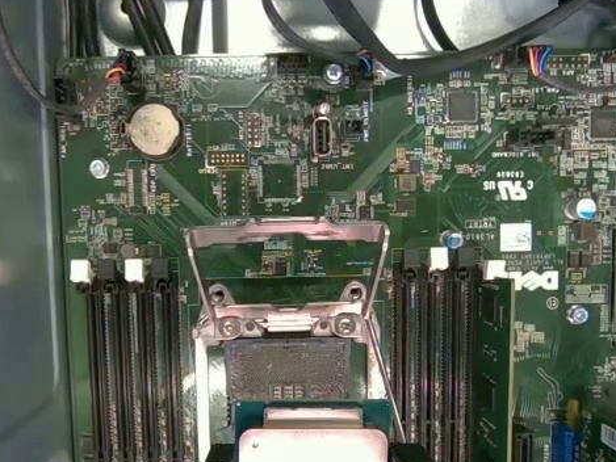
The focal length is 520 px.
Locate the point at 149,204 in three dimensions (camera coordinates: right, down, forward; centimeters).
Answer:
(-6.5, -1.1, 21.2)

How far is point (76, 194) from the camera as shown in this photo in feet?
0.688

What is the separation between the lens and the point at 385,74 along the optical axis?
21.7 cm

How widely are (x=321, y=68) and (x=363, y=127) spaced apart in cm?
2.9

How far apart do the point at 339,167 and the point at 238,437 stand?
4.57 inches

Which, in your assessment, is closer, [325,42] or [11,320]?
[11,320]

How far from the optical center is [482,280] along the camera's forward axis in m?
0.208

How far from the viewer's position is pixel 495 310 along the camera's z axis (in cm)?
19.7

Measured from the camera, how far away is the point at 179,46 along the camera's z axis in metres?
0.226

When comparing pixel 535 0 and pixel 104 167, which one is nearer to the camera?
pixel 104 167

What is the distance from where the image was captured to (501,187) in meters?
0.220

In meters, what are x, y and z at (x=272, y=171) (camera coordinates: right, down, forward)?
(-0.015, -0.024, 0.215)

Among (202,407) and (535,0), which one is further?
(535,0)

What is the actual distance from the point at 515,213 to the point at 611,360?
0.076m

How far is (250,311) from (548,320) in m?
0.126

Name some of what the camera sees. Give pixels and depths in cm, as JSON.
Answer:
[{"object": "dark square socket", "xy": [286, 369], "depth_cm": 20.8}, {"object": "green motherboard", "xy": [259, 166], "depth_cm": 21.4}]

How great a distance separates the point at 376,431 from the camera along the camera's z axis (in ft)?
0.482

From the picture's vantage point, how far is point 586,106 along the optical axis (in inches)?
8.74
